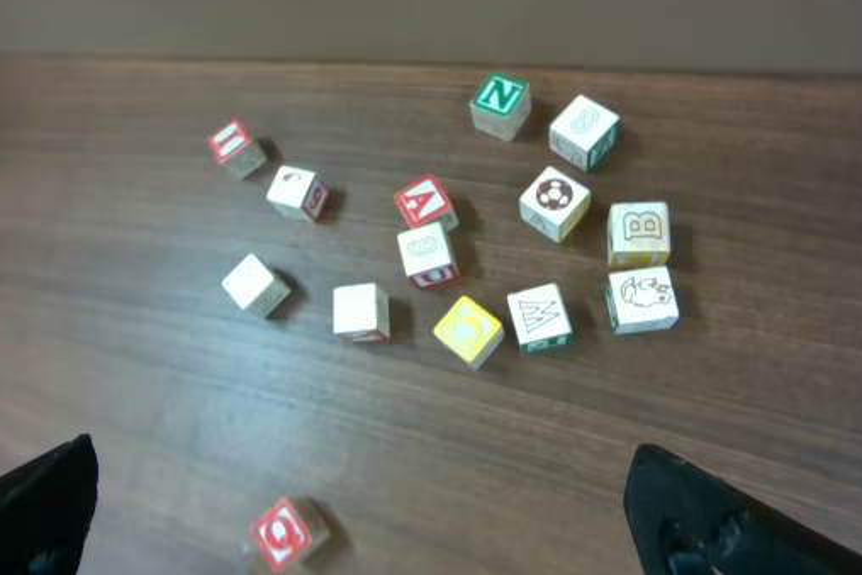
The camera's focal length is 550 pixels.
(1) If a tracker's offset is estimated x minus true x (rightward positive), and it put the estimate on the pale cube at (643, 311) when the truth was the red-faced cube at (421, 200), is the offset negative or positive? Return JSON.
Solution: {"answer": "positive"}
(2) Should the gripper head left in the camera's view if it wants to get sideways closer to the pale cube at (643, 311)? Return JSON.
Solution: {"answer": "no"}
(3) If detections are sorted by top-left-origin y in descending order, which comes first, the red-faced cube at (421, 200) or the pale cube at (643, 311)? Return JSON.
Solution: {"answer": "the pale cube"}
